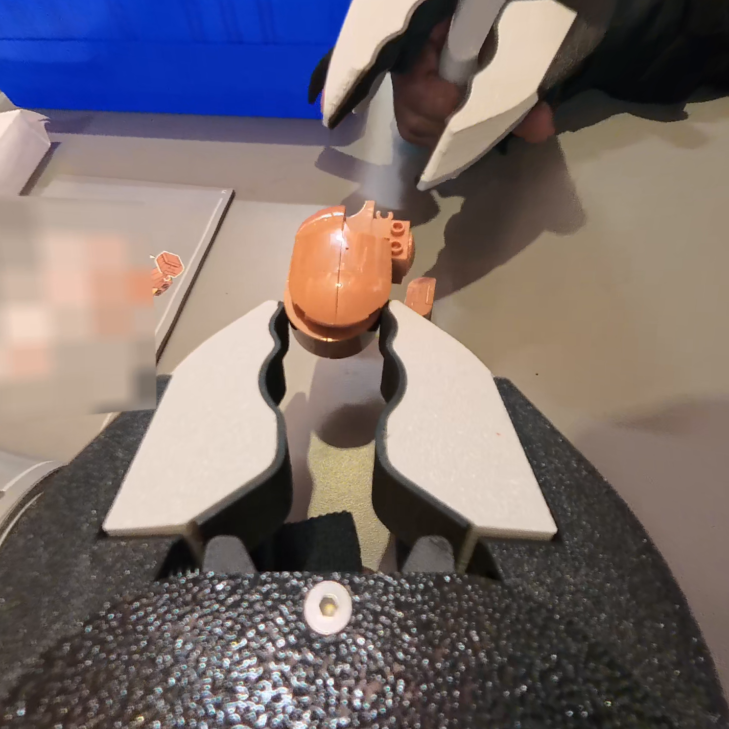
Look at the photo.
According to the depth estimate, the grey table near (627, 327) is 201 mm from the camera.
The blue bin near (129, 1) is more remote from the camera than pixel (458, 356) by 107 mm.
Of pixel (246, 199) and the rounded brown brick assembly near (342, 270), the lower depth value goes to the rounded brown brick assembly near (342, 270).
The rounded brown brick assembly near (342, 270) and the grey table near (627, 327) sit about 157 mm from each other.
